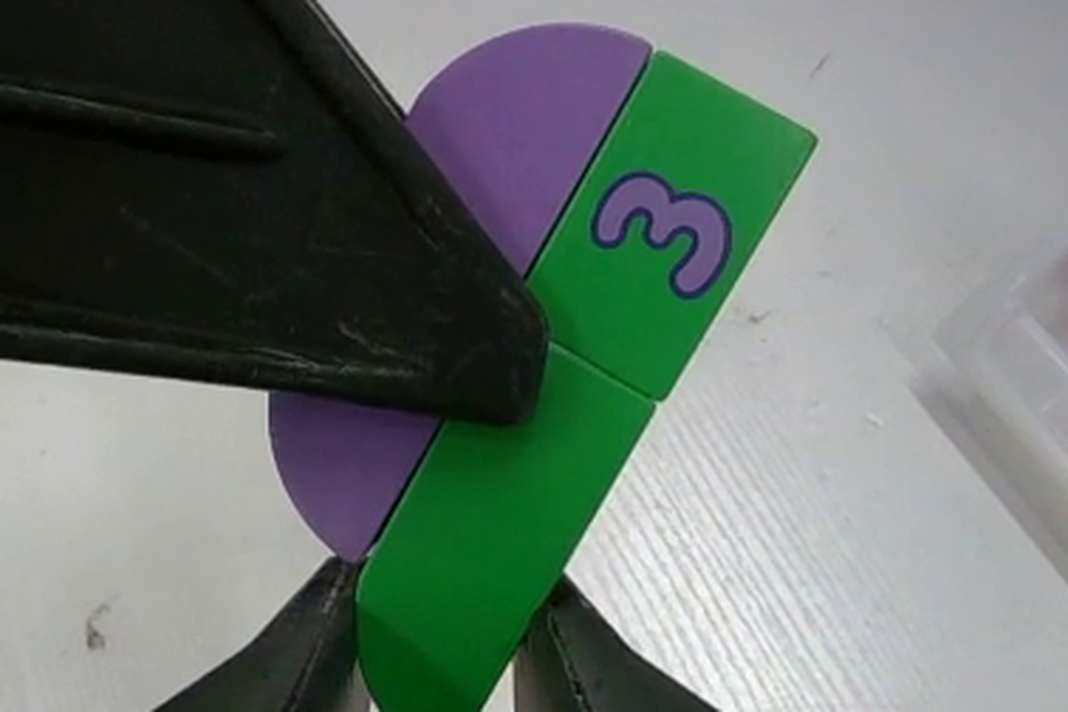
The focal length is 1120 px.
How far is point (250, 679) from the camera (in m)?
0.100
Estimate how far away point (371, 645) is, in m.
0.127
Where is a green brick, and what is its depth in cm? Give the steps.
Pixel: (696, 148)
Opposite edges: (587, 358), (738, 93)
Apparent size = sqrt((738 - 587)**2 + (358 - 93)**2) = 305 px
True size ~ 3.1 cm
Depth = focal length * true size / apparent size = 1120 * 3.1 / 305 = 11.4 cm
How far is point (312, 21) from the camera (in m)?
0.103
